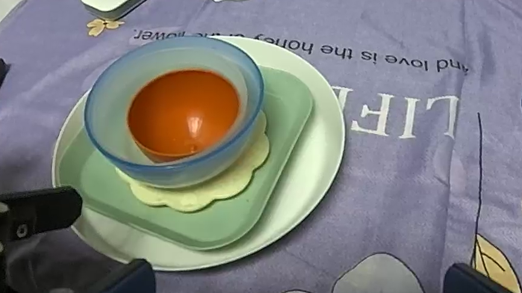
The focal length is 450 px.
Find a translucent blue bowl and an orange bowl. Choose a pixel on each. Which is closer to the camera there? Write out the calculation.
Translucent blue bowl: at (110, 123), depth ≈ 23.6 cm
Orange bowl: at (185, 117), depth ≈ 26.2 cm
Comparison: 23.6 < 26.2
Answer: translucent blue bowl
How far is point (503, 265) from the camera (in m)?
0.23
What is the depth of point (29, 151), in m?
0.30
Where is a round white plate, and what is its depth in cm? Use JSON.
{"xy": [325, 135], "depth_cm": 27.0}
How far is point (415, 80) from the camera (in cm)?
31.8
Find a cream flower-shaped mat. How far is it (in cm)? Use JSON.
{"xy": [185, 199], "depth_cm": 24.5}
